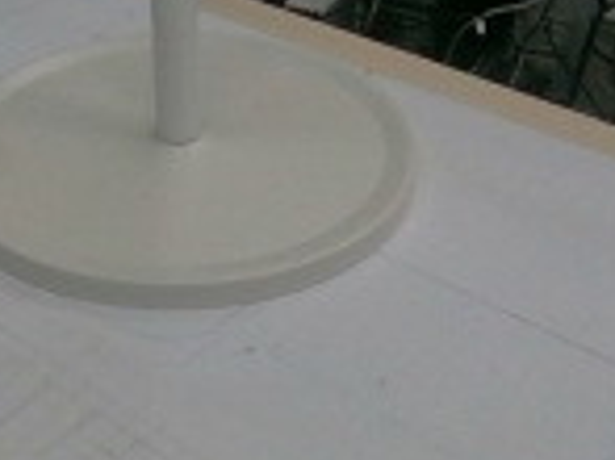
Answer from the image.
I need to know which of pixel column 156, row 106 and pixel column 123, row 282 is farther from the camera. Answer in JSON.
Answer: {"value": "pixel column 156, row 106"}
Of the two, pixel column 169, row 81 and pixel column 324, row 345, which one is farther back? Answer in JSON.
Answer: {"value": "pixel column 169, row 81"}
Looking at this photo, what's the depth of pixel column 374, row 278? [centimetres] Round it. Answer in JSON.
Answer: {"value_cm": 36}
Please determine whether pixel column 190, row 223 is closer to the camera than pixel column 69, row 428. Answer in JSON.
Answer: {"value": false}
Give an estimate of the distance between pixel column 374, row 278 and pixel column 190, row 223. [centimetres] Round it. Answer in JSON.
Answer: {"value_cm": 7}
How far is pixel column 123, row 282 from pixel column 169, row 81? [centimetres] Round it. Answer in JSON.
Answer: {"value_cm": 10}
